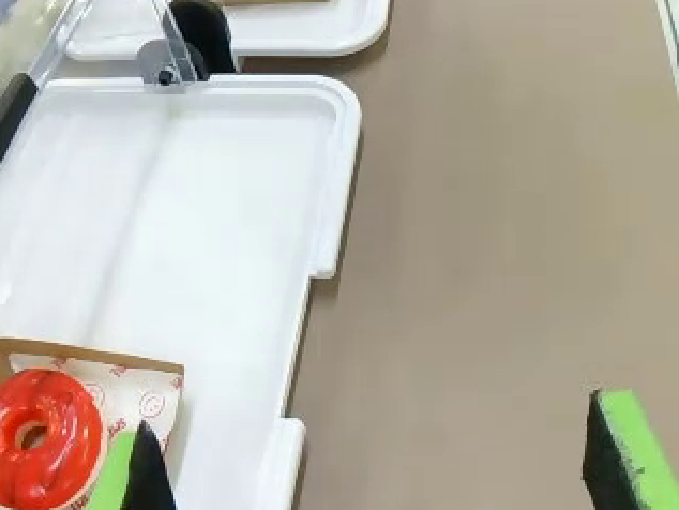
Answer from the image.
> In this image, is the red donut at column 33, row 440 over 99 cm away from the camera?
no
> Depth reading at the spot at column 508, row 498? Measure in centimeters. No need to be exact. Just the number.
44
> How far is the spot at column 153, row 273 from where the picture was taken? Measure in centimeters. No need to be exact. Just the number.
51
